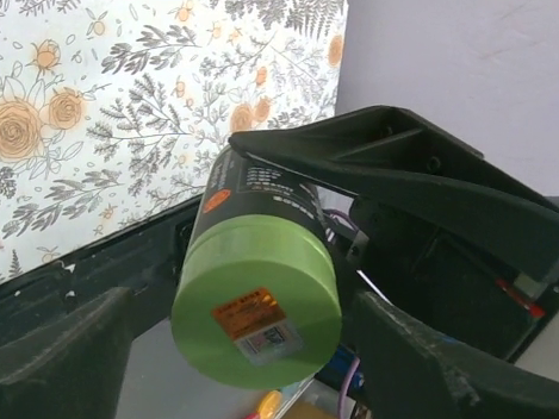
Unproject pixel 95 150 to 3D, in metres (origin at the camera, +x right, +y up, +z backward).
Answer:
(-0.146, 0.047, -0.365)

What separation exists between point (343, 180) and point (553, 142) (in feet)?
1.803

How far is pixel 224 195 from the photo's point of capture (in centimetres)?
16.0

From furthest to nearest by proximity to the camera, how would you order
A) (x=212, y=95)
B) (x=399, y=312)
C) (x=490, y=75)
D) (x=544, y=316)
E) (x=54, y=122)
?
(x=490, y=75) > (x=212, y=95) > (x=54, y=122) > (x=544, y=316) > (x=399, y=312)

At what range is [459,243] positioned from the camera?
0.632ft

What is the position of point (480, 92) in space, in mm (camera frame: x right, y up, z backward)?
(263, 153, -641)

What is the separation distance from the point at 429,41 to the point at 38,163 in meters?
0.532

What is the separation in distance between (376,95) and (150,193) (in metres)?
0.416

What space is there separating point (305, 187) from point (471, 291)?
0.256 feet

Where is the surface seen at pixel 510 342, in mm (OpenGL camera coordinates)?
(85, -49, -175)

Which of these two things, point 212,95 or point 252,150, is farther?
point 212,95

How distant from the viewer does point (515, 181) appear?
0.562ft

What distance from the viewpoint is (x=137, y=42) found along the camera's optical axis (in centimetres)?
37.2

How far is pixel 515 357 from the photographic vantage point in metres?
0.183

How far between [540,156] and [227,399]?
55.7 centimetres

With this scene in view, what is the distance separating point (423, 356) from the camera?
9.1 centimetres

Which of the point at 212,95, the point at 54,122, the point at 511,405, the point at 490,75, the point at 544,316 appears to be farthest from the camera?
the point at 490,75

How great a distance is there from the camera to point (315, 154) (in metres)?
0.181

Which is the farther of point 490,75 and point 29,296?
point 490,75

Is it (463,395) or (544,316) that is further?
(544,316)

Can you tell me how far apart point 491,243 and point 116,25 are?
1.011 ft

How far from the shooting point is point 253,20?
0.488 metres

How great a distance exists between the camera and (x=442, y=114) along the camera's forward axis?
0.676 meters
